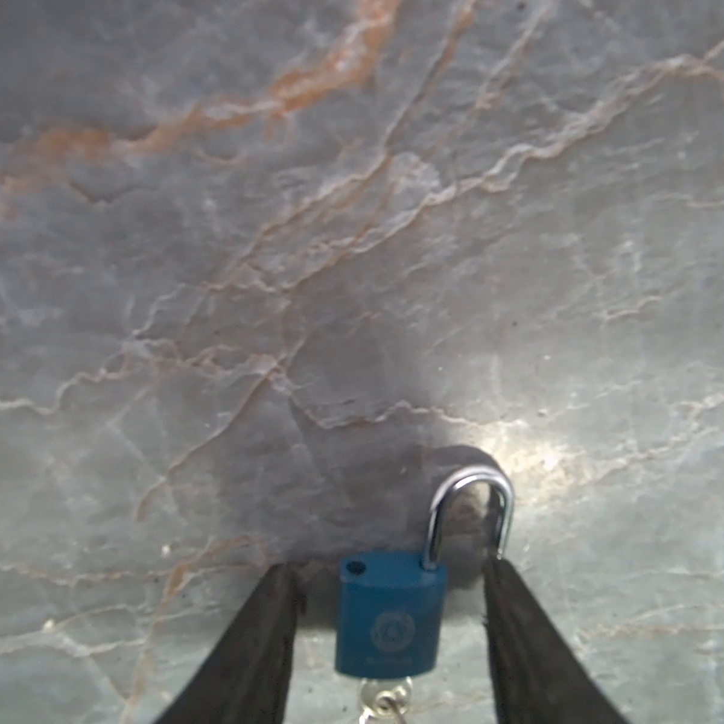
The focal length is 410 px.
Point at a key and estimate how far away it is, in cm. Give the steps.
Pixel: (381, 699)
Edge pixels: (359, 700), (409, 700)
Apparent size = 409 - 359 = 50 px
Physical size: about 1.3 cm
Depth = focal length * physical size / apparent size = 410 * 1.3 / 50 = 10.7 cm
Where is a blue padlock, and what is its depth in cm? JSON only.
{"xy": [388, 621], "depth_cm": 9.3}
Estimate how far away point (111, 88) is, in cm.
7.4
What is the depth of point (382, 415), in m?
0.092
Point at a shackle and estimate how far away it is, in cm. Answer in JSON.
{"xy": [473, 496], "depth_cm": 9.8}
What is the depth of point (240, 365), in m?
0.087
